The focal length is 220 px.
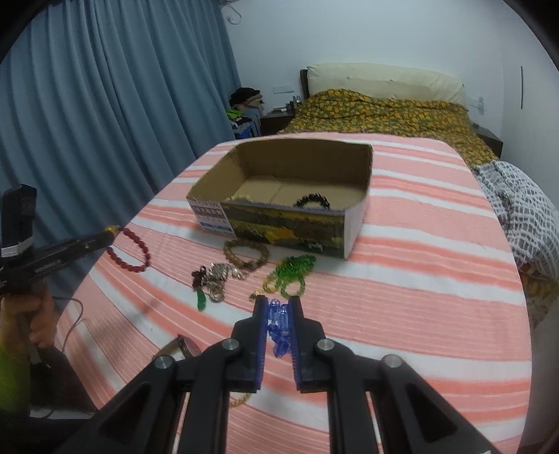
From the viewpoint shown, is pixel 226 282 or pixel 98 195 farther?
pixel 98 195

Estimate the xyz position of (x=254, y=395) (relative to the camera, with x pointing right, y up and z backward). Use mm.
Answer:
(-26, -178, -181)

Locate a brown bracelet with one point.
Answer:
(246,254)

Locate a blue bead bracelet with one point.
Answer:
(279, 323)

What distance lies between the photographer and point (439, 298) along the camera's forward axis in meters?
0.214

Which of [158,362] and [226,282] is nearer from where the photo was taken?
[158,362]

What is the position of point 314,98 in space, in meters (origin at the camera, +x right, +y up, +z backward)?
(0.344, 1.270, -1.879)

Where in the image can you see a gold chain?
[241, 398]

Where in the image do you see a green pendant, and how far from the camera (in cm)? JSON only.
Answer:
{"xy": [201, 300], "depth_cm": 28.8}

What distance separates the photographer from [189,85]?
148.6cm

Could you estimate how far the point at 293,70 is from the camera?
2003mm

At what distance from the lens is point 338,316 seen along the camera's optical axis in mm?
237

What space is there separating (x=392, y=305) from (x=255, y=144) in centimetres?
40.1

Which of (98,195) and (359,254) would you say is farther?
(98,195)

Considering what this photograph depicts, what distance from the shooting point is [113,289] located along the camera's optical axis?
340 mm

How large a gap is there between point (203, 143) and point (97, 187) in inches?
40.44

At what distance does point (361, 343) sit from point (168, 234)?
16.30 inches

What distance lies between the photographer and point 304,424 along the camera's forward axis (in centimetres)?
14.9

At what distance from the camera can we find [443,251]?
0.261 m

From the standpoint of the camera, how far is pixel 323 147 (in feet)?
1.304

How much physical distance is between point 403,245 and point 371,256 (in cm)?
5.7

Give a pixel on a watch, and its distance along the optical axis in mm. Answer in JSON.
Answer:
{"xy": [186, 348], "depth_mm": 213}
